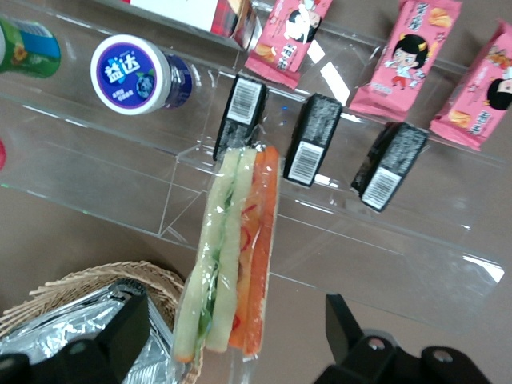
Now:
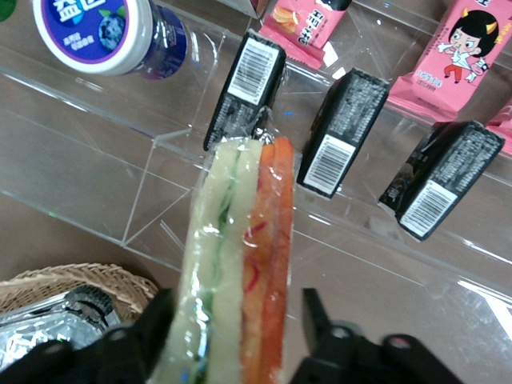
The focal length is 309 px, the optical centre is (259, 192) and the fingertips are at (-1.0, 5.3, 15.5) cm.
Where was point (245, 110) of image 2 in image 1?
[241, 128]
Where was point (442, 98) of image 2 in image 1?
[393, 102]
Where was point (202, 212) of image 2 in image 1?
[213, 199]
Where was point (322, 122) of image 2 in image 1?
[297, 132]
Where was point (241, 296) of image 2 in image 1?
[238, 252]
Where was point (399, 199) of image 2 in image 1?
[361, 183]
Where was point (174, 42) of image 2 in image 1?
[183, 81]
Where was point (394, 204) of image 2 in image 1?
[359, 187]
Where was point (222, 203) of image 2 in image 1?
[227, 193]
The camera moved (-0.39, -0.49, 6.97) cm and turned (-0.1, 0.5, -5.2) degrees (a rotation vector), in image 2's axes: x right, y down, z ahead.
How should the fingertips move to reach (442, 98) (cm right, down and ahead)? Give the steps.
Match in image 1: (393, 102)
Lens distortion: small
Without the rotation = (393, 102) rotated by (0.1, -0.5, 5.2) degrees = (397, 114)
Parallax in x = 397 - 442 = -45 px
Pixels from centre = 397 - 259 = 138 px
Depth = (focal length * move right - pixels from centre * move ahead) / parallax = (309 * (-0.39) - 138 * 6.97) / (-45) = (-120.51 - 961.86) / (-45) = -1082.37 / (-45) = 24.1 cm
Right of the camera = (x - centre x) * depth / focal length = (442 - 259) * 24.1 / 309 = 14.3 cm
Down from the camera = (y - centre y) * depth / focal length = (98 - 192) * 24.1 / 309 = -7.3 cm
From the fingertips = (right, down, depth) - fingertips = (14.3, -7.3, 24.1) - (-1.0, 5.3, 15.5) = (15.3, -12.6, 8.6) cm
Between the fingers? no
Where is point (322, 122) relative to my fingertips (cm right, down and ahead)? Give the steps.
Match in image 1: (297, 132)
Lens distortion: small
Without the rotation = (297, 132) rotated by (0.1, -0.5, 5.2) degrees = (300, 135)
Parallax in x = 300 - 322 = -22 px
Pixels from centre = 300 - 259 = 41 px
Depth = (focal length * move right - pixels from centre * move ahead) / parallax = (309 * (-0.39) - 41 * 6.97) / (-22) = (-120.51 - 285.77) / (-22) = -406.28 / (-22) = 18.5 cm
Right of the camera = (x - centre x) * depth / focal length = (322 - 259) * 18.5 / 309 = 3.8 cm
Down from the camera = (y - centre y) * depth / focal length = (122 - 192) * 18.5 / 309 = -4.2 cm
From the fingertips = (right, down, depth) - fingertips = (3.8, -4.2, 18.5) - (-1.0, 5.3, 15.5) = (4.8, -9.5, 3.0) cm
Between the fingers? no
